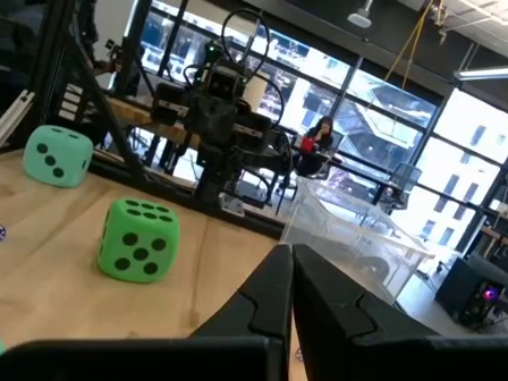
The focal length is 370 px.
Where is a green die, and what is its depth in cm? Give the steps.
Location: (141, 237)
Opposite edges: (132, 280), (148, 200)
Apparent size = √((148 − 132)² + (280 − 200)²) = 82 px
Actual size ≈ 10.0 cm
Depth = focal length × actual size / apparent size = 370 × 10.0 / 82 = 45.1 cm
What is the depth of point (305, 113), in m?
4.633
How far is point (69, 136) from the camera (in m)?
0.597
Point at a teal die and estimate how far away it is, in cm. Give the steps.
Location: (59, 149)
Opposite edges: (50, 184), (64, 128)
Apparent size = √((64 − 50)² + (184 − 128)²) = 58 px
Actual size ≈ 9.5 cm
Depth = focal length × actual size / apparent size = 370 × 9.5 / 58 = 60.6 cm
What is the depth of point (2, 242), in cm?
40.6
